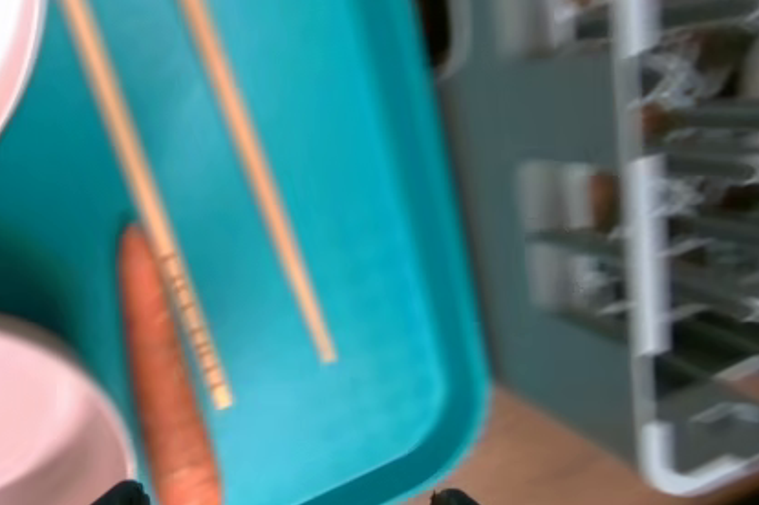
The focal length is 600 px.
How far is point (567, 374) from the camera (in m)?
0.234
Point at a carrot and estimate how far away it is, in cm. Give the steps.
Location: (183, 465)
Endpoints: (132, 385), (188, 372)
Size in the image = sqrt((188 - 132)^2 + (385 - 372)^2) = 57 px
Physical size: about 2.2 cm
Depth = focal length * physical size / size in the image = 600 * 2.2 / 57 = 23.2 cm
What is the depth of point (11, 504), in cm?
23.4
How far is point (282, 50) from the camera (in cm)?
22.6
